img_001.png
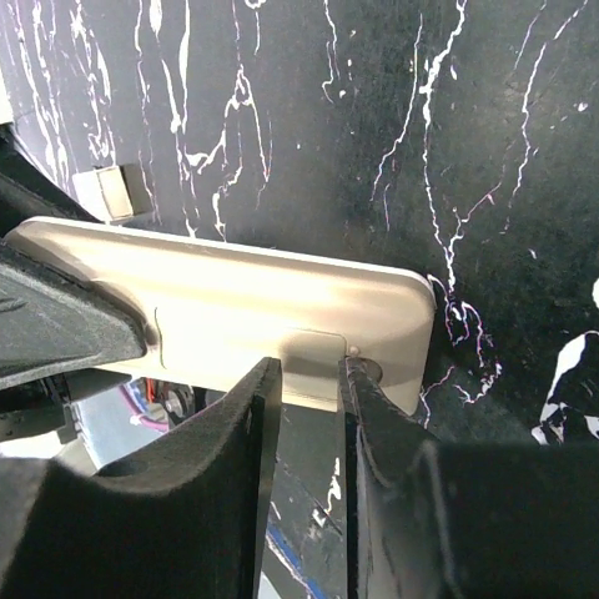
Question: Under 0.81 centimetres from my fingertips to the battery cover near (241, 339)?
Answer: no

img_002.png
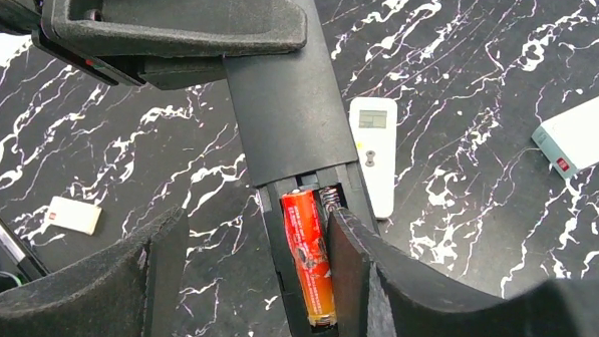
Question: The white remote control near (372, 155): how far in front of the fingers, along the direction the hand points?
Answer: 20.8 centimetres

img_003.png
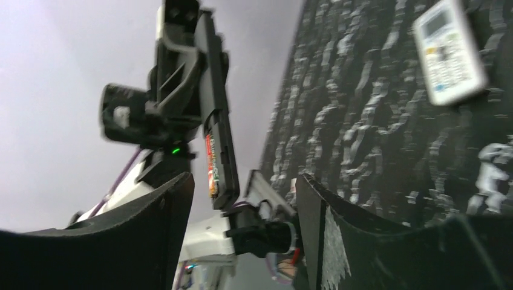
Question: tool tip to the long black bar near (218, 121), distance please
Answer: 4.0 centimetres

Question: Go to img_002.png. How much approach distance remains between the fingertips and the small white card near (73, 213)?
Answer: 18.7 centimetres

